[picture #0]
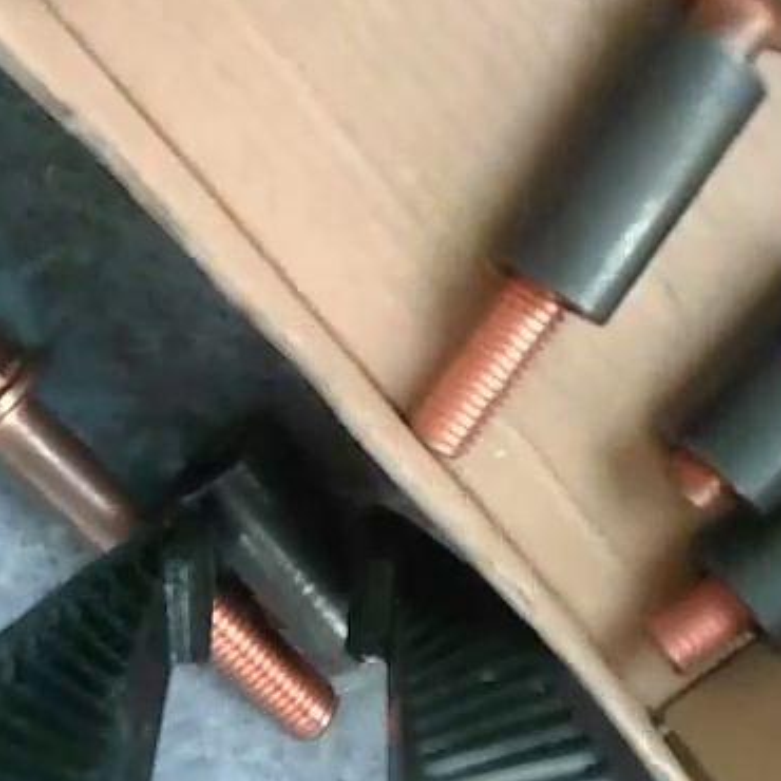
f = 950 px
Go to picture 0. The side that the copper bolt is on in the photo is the right.
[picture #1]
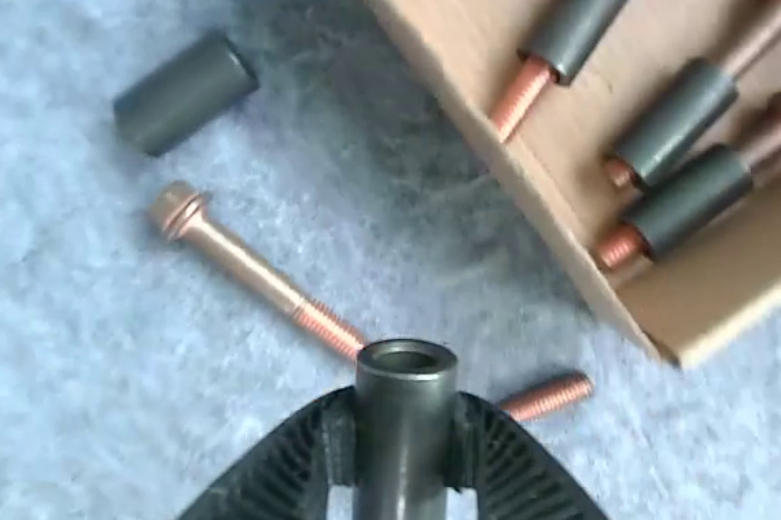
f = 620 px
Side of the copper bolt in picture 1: left.
